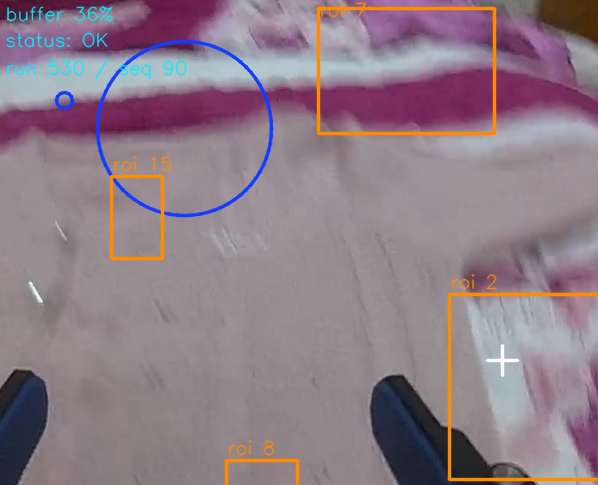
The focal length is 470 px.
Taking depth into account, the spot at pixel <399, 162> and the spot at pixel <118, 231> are 9.2 inches apart.
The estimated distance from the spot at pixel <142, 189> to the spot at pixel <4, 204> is 4.5 inches.
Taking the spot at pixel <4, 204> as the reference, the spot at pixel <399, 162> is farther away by 3.0 inches.
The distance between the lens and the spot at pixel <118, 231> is 11.3 inches.
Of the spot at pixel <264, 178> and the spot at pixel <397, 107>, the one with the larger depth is the spot at pixel <397, 107>.
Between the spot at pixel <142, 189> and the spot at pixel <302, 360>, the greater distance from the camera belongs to the spot at pixel <142, 189>.
